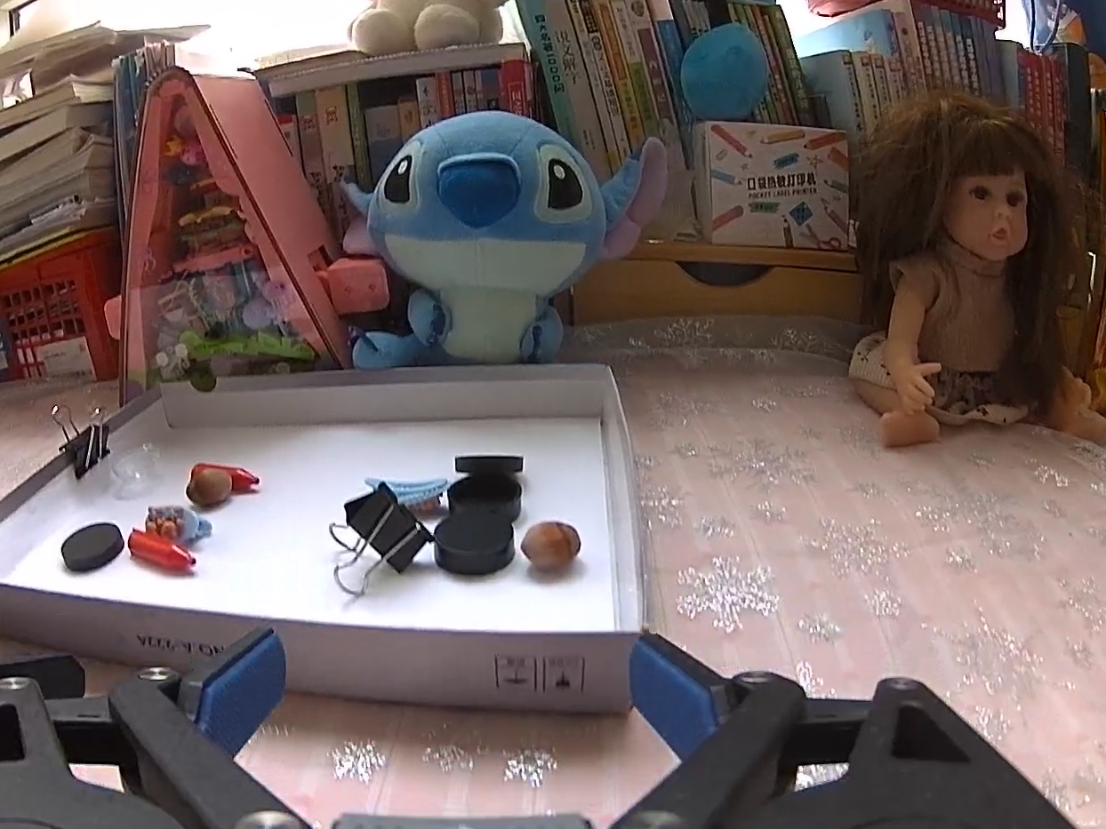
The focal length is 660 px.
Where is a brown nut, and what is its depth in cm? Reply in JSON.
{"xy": [550, 545], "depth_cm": 25.6}
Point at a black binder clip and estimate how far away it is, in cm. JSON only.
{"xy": [387, 526], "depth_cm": 25.8}
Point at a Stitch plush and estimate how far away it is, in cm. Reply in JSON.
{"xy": [480, 225], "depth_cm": 35.8}
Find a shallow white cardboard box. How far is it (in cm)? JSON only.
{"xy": [381, 670], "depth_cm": 19.7}
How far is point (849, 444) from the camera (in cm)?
33.8
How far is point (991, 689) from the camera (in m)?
0.172
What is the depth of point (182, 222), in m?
0.400
